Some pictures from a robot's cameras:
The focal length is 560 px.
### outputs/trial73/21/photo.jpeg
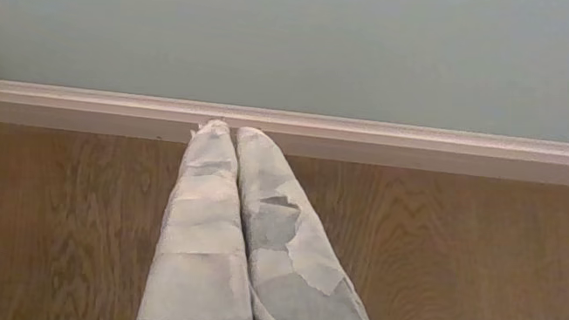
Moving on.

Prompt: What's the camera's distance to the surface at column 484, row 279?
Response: 80.0 cm

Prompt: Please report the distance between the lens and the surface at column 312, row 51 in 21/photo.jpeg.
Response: 63.5 cm

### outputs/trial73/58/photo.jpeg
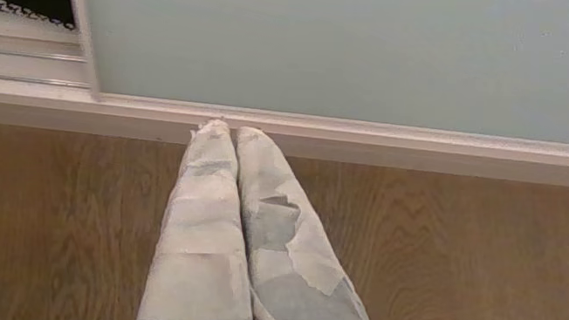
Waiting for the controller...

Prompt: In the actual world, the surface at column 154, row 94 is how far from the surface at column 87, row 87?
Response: 8.9 cm

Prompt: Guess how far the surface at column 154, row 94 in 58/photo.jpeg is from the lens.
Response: 71.4 cm

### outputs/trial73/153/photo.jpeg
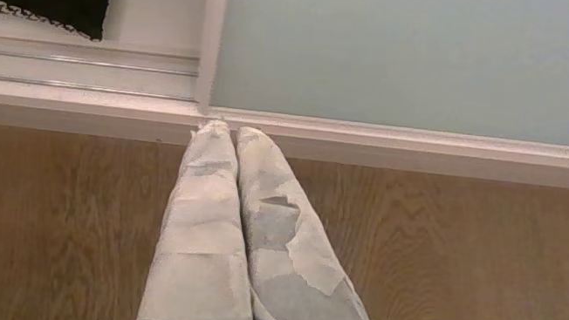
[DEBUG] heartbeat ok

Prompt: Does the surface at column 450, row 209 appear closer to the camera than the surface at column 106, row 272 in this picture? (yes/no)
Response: no

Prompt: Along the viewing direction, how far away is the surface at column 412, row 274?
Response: 77.8 cm

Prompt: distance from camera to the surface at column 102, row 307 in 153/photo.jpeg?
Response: 66.0 cm

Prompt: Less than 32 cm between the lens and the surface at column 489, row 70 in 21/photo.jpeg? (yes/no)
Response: no

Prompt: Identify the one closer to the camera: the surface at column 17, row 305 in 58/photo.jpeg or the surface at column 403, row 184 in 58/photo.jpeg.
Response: the surface at column 17, row 305 in 58/photo.jpeg

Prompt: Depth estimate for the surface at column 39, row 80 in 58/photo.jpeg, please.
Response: 70.1 cm

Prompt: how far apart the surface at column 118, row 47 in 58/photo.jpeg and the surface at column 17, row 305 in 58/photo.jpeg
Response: 33.4 cm

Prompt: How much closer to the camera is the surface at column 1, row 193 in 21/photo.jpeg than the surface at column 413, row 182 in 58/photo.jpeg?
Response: 14.9 cm

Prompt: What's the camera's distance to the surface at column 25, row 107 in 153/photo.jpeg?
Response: 70.7 cm

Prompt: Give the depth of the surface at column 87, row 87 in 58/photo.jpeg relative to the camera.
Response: 70.8 cm

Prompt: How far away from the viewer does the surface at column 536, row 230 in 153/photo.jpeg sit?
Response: 85.4 cm

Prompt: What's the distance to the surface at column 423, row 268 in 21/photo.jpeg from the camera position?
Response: 78.5 cm

